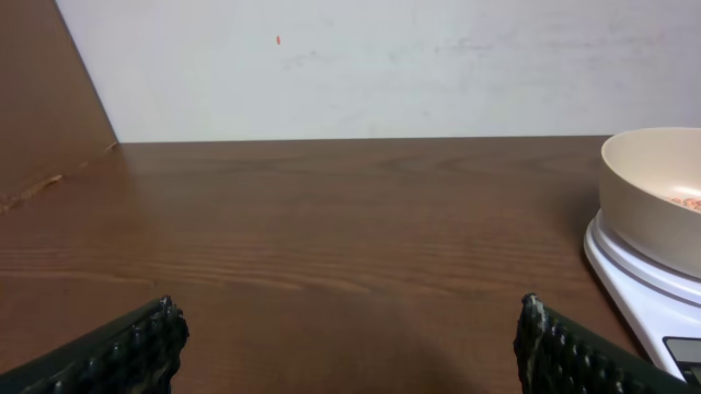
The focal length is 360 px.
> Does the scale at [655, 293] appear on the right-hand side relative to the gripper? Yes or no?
Yes.
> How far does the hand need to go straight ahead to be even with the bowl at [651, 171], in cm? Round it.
25 centimeters.
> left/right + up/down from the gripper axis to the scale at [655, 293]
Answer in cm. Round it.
23 centimeters right / 11 centimeters down.
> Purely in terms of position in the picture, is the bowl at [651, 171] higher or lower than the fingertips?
Higher.
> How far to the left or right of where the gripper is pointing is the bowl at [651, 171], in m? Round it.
0.29 meters right.
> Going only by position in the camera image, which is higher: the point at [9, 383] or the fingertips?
The fingertips.
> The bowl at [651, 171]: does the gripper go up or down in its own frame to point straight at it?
Down.
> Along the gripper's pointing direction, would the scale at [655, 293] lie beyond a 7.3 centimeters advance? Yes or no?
Yes.
